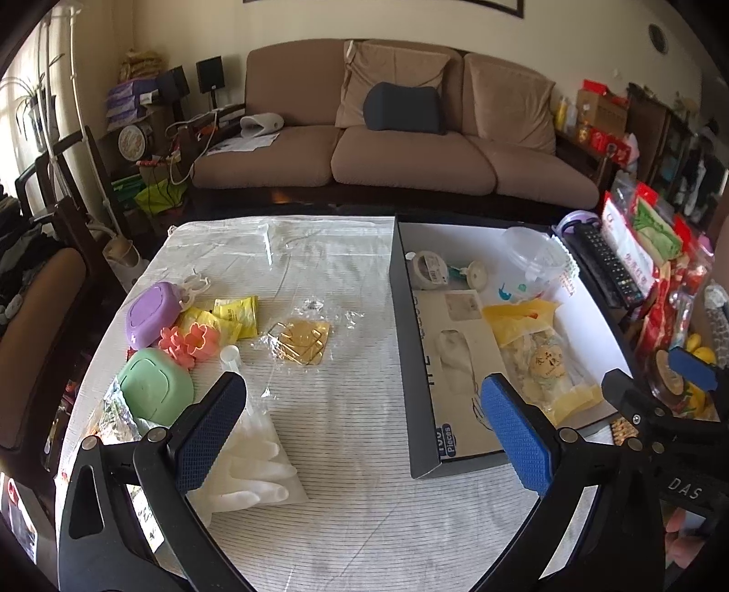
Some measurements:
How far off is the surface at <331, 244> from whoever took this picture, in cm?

53.6 cm.

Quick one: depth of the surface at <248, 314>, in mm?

397 mm.

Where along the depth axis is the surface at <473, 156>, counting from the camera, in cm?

97.0 cm.

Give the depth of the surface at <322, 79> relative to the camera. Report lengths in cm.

109.1 cm.

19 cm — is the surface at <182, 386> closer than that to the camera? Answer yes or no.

No.

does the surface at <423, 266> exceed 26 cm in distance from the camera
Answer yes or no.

Yes.

